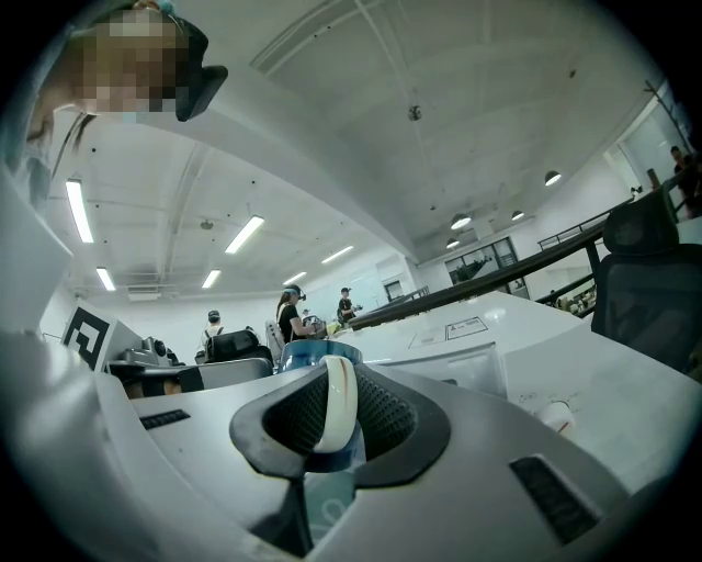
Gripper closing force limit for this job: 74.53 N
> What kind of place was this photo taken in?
A large, white indoor workspace
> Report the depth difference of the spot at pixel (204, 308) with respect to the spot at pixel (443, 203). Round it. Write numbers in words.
Fifty-six centimetres.
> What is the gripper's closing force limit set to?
74.53 N
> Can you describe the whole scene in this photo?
A fisheye view looks past a grey and black gripper into a large white room with ceiling lights. Several people stand in the background, some wearing headgear, and a person with a blurred face leans in at the top left. There is a white table on the right with a black mesh office chair beside it.
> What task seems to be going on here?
The gripper seems to be grasping or reaching for a cup by its handle.
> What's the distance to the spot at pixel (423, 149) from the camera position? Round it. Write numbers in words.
Two hundred nine centimetres.
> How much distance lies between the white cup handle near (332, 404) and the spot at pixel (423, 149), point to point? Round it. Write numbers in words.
Three hundred sixteen centimetres.
